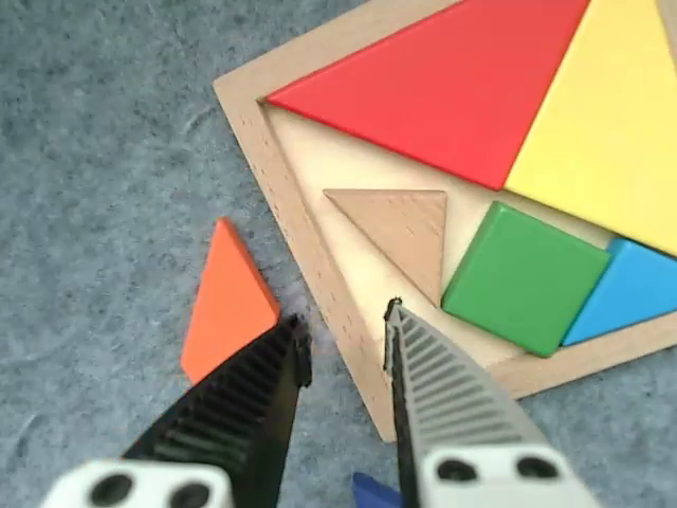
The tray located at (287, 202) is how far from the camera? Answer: It's roughly 0.135 meters from the lens.
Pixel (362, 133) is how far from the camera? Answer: It's roughly 0.129 meters from the lens.
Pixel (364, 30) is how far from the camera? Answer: It's roughly 0.123 meters from the lens.
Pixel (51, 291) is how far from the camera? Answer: It's roughly 0.156 meters from the lens.
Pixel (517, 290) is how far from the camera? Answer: It's roughly 0.135 meters from the lens.
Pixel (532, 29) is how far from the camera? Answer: It's roughly 0.120 meters from the lens.
